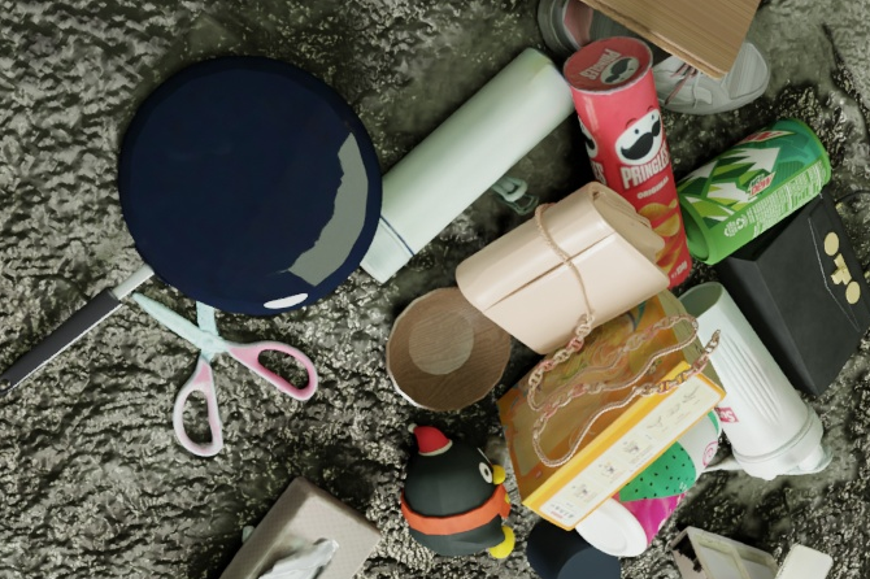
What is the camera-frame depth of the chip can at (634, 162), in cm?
103.6
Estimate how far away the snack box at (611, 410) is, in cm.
107.1
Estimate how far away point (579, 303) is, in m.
0.93
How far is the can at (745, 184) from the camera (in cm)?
112.2
